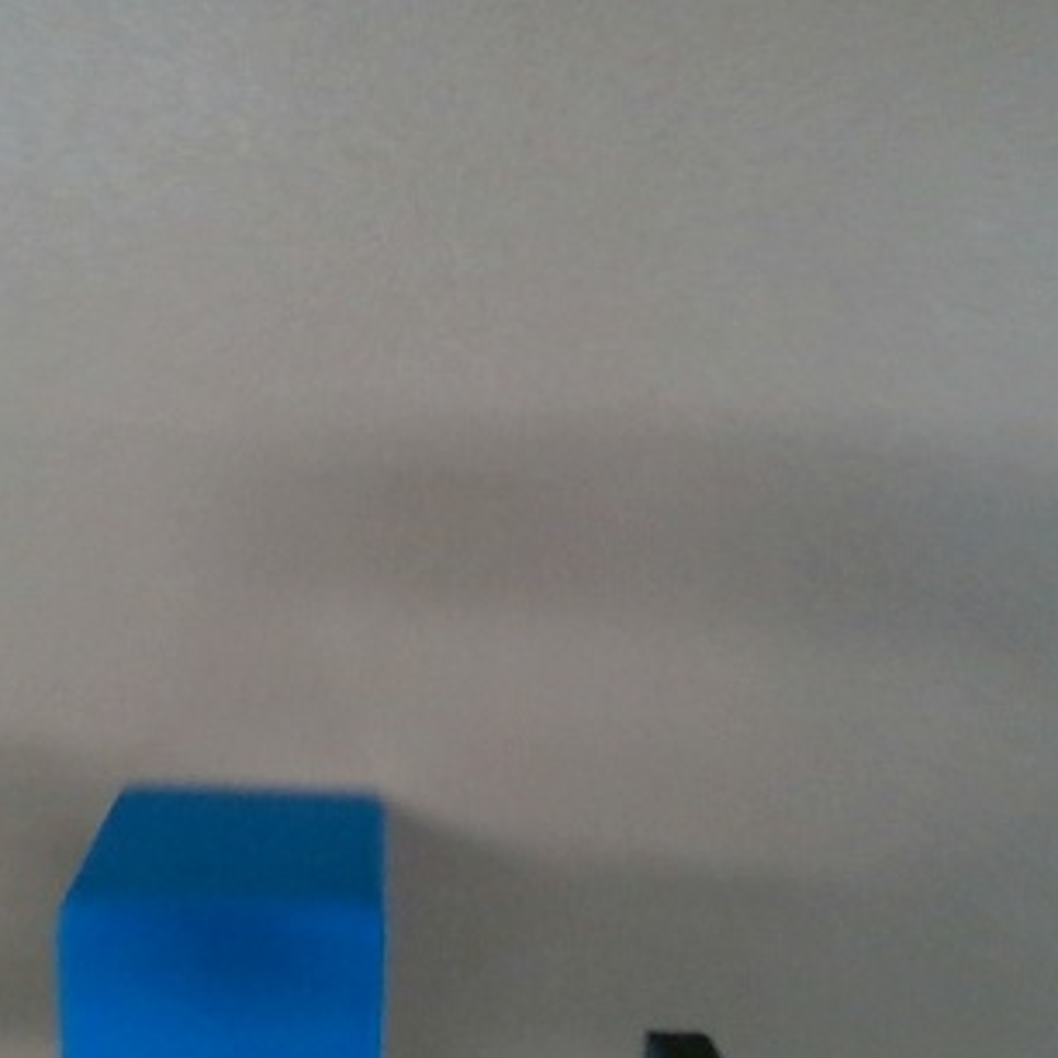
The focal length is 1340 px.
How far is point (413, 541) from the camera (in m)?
0.238
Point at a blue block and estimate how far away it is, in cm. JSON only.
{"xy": [226, 987], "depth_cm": 20.7}
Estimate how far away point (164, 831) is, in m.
0.232
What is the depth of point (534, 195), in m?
0.225
